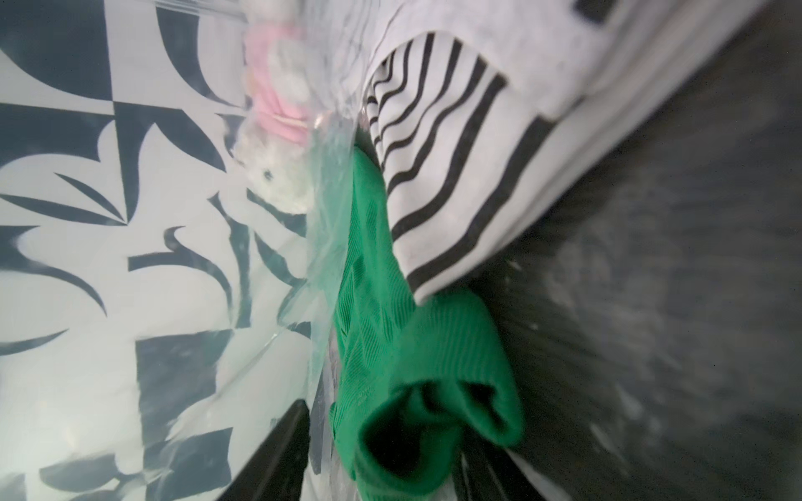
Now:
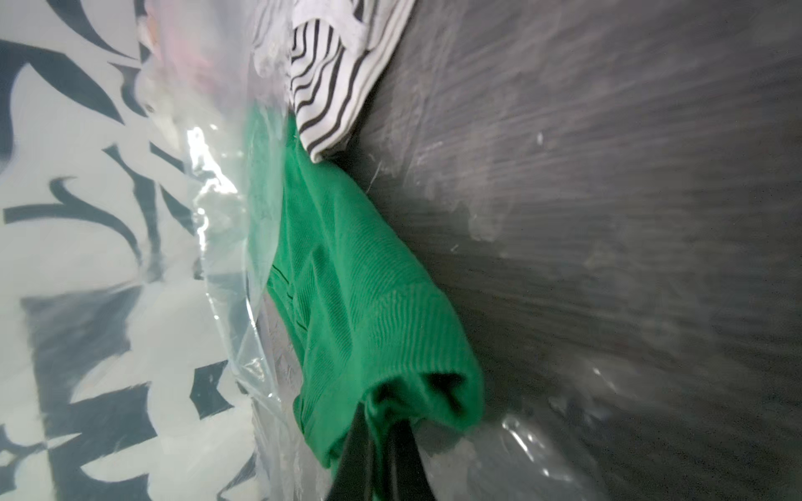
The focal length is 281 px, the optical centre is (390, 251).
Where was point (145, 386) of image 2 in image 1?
[228, 431]
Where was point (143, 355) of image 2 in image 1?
[228, 400]
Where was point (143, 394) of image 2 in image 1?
[226, 439]
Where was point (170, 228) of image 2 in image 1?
[260, 274]
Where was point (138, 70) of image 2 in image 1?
[242, 118]
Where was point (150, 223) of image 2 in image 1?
[242, 269]
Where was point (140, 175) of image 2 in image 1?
[237, 221]
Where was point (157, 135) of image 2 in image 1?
[254, 181]
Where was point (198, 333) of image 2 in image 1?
[277, 382]
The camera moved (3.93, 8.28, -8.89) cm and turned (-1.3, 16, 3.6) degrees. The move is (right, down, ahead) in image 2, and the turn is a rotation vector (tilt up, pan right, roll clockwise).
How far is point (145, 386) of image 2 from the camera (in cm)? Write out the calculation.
Same point in image 1: (228, 431)
Lens distortion: small, but non-square pixels can throw off triangulation
Depth by eye: about 48.5 cm
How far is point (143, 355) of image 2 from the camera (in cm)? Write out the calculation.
Same point in image 1: (228, 400)
Lens distortion: small, but non-square pixels can throw off triangulation
Depth by eye: about 48.2 cm
